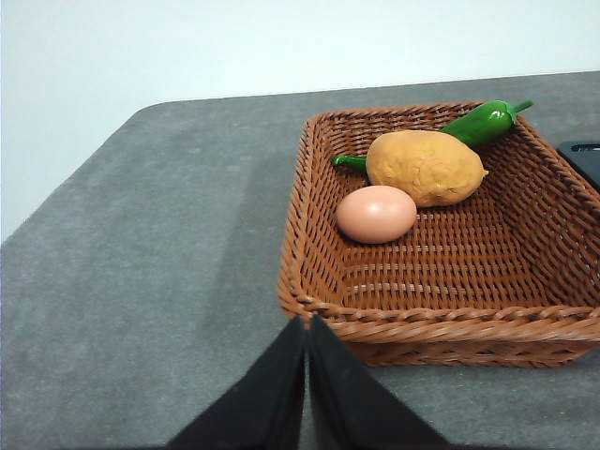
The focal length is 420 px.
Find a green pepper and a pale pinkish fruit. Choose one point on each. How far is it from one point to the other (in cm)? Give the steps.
Green pepper: pixel (485, 120), depth ≈ 36.7 cm
Pale pinkish fruit: pixel (375, 214), depth ≈ 30.5 cm
Offset across the image ≈ 13.2 cm
Depth offset = 36.7 − 30.5 = 6.2 cm
Straight-line distance = √(offset across the image² + depth offset²) = √(13.2² + 6.2²) = 14.6 cm
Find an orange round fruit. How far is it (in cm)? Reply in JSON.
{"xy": [427, 168], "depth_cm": 32.5}
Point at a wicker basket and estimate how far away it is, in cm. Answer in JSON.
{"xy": [413, 329], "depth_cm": 19.1}
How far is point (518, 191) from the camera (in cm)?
33.5
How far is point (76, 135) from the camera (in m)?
0.74
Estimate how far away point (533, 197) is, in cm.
31.6
